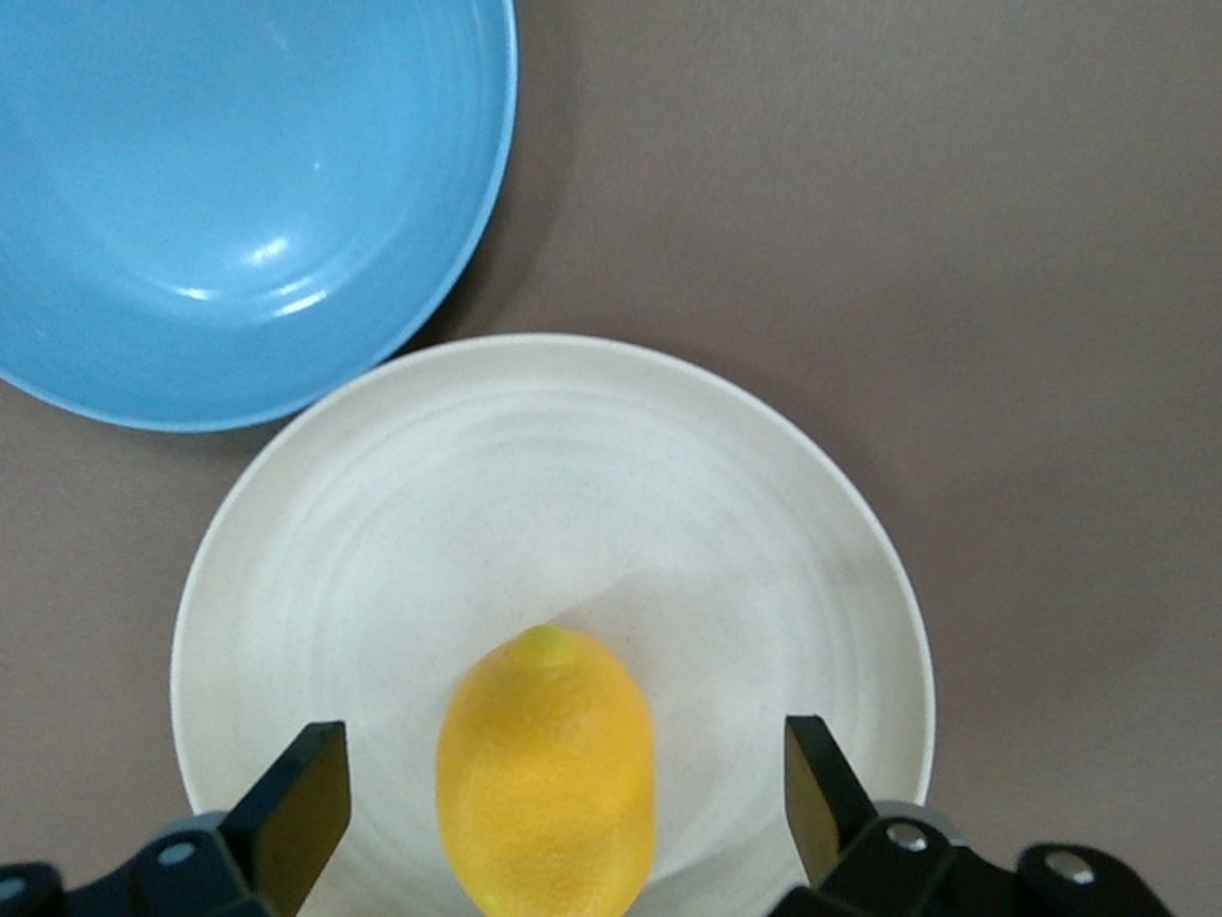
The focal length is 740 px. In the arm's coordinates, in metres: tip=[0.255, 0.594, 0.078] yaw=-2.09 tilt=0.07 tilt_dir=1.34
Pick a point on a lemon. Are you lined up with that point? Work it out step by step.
Lemon: at (548, 768)
Spot straight below the gripper: (584, 663)
Error right in the image ≈ -0.008 m
Error up in the image ≈ -0.021 m
Image right, in the arm's axes = (cos(yaw), sin(yaw)) = (cos(-2.09), sin(-2.09)) = (-0.496, -0.868)
Image up, in the arm's axes = (-sin(yaw), cos(yaw)) = (0.868, -0.496)
Move = error right × image right + error up × image up = -0.008 × (-0.496, -0.868) + (-0.021) × (0.868, -0.496) = (-0.014, 0.017) m
New position = tip + move = (0.255, 0.594) + (-0.014, 0.017) = (0.241, 0.611) m
Length of the move = √((-0.014)² + 0.017²) = 0.022 m
Lined up (within 0.02 m)? 0.022 ≥ 0.02, so no
